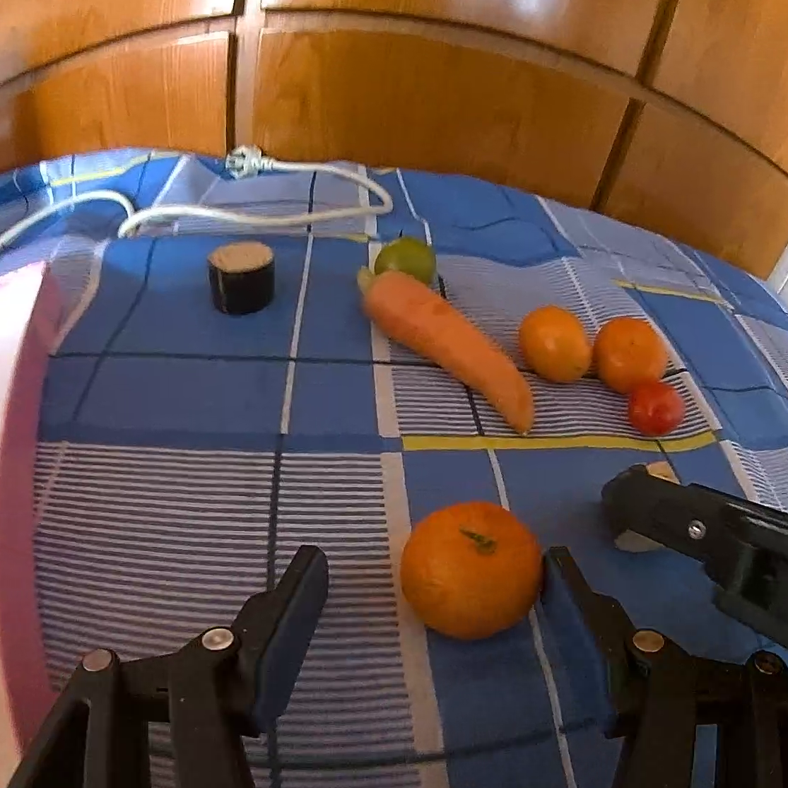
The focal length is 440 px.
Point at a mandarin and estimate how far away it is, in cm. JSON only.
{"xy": [471, 569], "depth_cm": 10.3}
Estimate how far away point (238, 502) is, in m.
0.131
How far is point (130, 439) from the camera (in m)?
0.135
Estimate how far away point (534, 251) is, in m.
0.281
